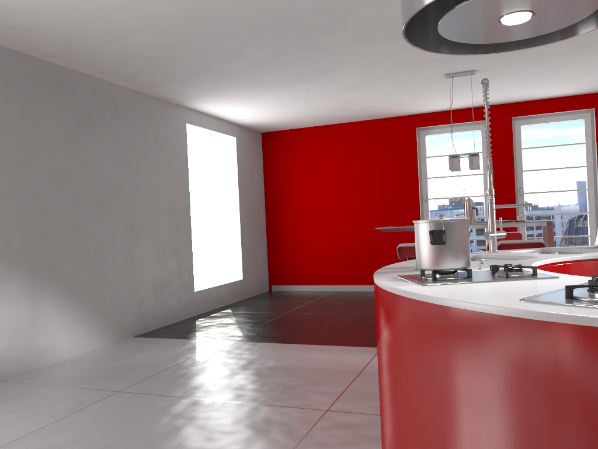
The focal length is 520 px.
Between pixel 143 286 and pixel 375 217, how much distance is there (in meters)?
3.72

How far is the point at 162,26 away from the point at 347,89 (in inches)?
104

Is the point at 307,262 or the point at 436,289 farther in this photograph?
the point at 307,262

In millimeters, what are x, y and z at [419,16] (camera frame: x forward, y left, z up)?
(1719, -400, 691)

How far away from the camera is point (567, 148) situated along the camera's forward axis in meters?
7.00

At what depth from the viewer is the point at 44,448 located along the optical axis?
8.75 ft

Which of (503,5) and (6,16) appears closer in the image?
(503,5)

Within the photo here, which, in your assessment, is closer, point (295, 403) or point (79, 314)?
point (295, 403)

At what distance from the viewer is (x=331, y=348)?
4.47 meters

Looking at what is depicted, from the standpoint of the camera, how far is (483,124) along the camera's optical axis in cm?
736

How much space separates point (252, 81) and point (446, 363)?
4.58 metres

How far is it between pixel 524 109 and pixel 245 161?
159 inches

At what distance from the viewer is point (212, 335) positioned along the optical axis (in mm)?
5217

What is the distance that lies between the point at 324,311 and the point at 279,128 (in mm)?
3240

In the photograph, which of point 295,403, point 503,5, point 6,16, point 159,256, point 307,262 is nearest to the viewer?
point 503,5

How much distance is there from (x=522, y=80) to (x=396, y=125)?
2082 mm

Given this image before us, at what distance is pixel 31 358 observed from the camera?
420cm

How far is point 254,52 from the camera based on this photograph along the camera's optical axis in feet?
14.9

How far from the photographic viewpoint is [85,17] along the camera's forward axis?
363cm

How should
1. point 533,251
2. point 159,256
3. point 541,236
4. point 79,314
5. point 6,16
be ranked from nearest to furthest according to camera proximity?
point 533,251
point 6,16
point 79,314
point 159,256
point 541,236

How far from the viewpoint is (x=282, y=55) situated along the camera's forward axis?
4644 mm

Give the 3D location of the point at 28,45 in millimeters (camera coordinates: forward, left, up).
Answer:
(4114, 2146, 1417)

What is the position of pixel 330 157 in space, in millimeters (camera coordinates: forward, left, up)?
(8082, -488, 1044)
